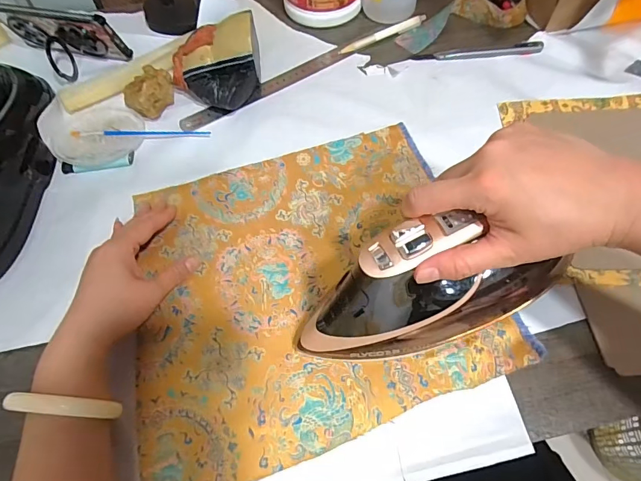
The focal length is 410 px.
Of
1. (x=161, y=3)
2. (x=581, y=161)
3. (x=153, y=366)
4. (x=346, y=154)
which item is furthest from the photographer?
(x=161, y=3)

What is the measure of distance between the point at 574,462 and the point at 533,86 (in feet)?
2.75

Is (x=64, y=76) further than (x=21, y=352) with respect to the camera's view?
Yes

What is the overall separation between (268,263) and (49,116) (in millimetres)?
344

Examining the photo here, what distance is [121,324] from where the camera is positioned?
0.35 metres

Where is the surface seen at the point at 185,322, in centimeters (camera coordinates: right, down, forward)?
(-12.8, 7.8, 39.2)

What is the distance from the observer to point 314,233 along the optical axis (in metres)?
0.43

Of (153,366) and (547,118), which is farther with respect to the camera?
(547,118)

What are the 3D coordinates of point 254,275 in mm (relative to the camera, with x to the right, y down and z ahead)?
(-66, 35, 412)

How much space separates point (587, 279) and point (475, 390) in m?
0.15

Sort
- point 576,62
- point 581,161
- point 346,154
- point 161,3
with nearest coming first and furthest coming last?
point 581,161
point 346,154
point 576,62
point 161,3

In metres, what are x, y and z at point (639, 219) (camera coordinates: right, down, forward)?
(0.176, -0.012, 0.229)

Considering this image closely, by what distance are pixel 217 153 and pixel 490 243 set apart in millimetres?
342

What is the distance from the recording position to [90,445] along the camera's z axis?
0.30 metres

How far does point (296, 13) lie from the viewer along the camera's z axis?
59.9 centimetres

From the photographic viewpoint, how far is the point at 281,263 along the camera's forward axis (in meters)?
0.42

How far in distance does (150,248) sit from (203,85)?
0.22 meters

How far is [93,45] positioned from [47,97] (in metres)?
0.10

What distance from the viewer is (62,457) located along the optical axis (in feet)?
0.94

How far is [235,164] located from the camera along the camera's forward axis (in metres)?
0.49

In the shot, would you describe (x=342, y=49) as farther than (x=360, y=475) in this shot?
Yes

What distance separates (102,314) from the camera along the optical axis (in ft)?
1.10

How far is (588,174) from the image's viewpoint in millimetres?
244
